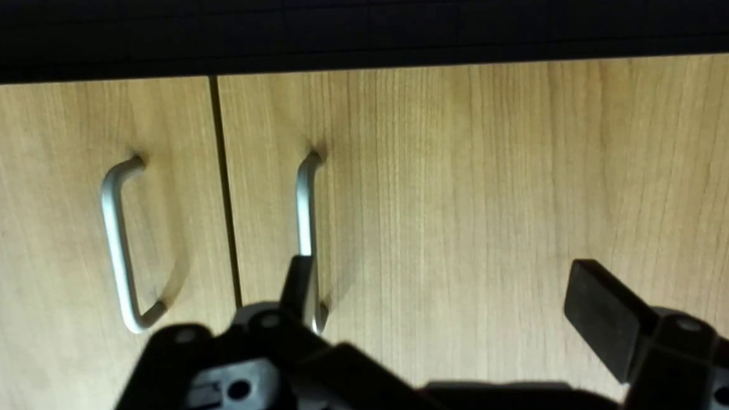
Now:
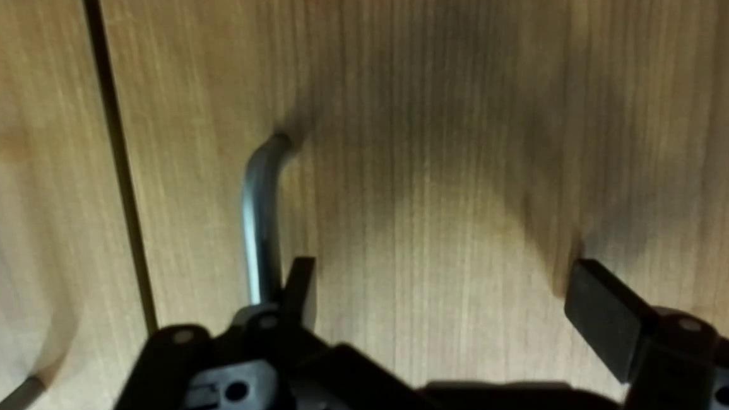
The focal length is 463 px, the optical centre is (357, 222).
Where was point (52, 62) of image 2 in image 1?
[189, 114]
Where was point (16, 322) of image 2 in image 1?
[153, 266]
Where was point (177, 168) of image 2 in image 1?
[255, 172]
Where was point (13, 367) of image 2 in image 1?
[148, 295]
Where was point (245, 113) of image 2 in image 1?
[295, 141]
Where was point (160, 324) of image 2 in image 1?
[239, 267]
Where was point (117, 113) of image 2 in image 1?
[223, 141]
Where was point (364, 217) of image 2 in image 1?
[361, 201]
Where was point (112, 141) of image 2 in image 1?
[219, 157]
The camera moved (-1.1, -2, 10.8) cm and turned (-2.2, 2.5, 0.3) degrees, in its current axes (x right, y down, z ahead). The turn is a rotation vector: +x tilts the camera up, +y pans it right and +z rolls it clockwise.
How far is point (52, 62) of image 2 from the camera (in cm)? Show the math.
Same point in image 1: (189, 114)
Lens distortion: small
Without the rotation = (189, 114) rotated by (2.2, -2.5, -0.3) degrees = (163, 94)
Parallax in x = 163 - 52 = 111 px
Pixels from centre = 163 - 357 = -194 px
Depth = (focal length * move right - pixels from centre * move ahead) / parallax = (463 * (-1.1) - (-194) * 10.8) / 111 = (-509.3 - (-2095.2)) / 111 = 1585.9 / 111 = 14.3 cm
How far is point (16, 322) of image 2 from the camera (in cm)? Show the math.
Same point in image 1: (153, 266)
Lens distortion: small
Without the rotation = (153, 266) rotated by (2.2, -2.5, -0.3) degrees = (129, 250)
Parallax in x = 129 - 16 = 113 px
Pixels from centre = 129 - 357 = -228 px
Depth = (focal length * move right - pixels from centre * move ahead) / parallax = (463 * (-1.1) - (-228) * 10.8) / 113 = (-509.3 - (-2462.4)) / 113 = 1953.1 / 113 = 17.3 cm
